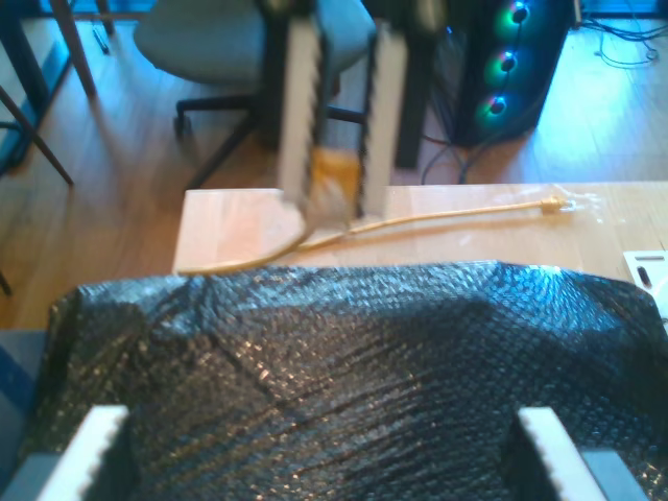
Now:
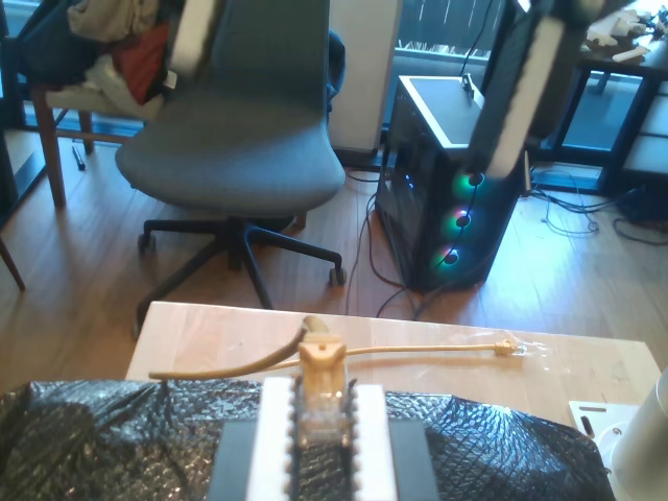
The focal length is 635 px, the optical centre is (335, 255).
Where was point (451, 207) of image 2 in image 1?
[494, 49]
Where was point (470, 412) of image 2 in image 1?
[517, 277]
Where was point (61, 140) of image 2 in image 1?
[80, 24]
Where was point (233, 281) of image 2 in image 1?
[272, 156]
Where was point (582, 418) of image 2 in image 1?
[639, 268]
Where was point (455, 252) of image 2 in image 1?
[502, 99]
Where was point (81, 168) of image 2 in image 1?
[106, 52]
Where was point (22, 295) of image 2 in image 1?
[71, 190]
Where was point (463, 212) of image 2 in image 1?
[508, 54]
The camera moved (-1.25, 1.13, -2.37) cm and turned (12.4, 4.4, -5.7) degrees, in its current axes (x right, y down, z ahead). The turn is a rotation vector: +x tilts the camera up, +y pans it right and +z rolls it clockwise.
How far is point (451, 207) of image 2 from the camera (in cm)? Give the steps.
Same point in image 1: (494, 49)
Lens distortion: small
Corrected for the turn = (494, 49) rotated by (-12.4, -4.4, 5.7) degrees = (449, 208)
Disparity in x = 449 - 451 = -2 px, too small to triangulate
Depth ≈ 181.5 cm
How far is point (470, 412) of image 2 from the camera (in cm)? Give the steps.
Same point in image 1: (517, 277)
Lens distortion: small
Corrected for the turn = (517, 277) rotated by (-12.4, -4.4, 5.7) degrees = (460, 432)
Disparity in y = 432 - 412 = 20 px
Pixels from centre = 432 - 255 = 177 px
Depth = (focal length · move down - pixels from centre · move ahead) / disparity = (635 · 1.13 - 177 · (-2.37)) / 20 = (717.55 - (-419.49)) / 20 = 1137.04 / 20 = 56.9 cm
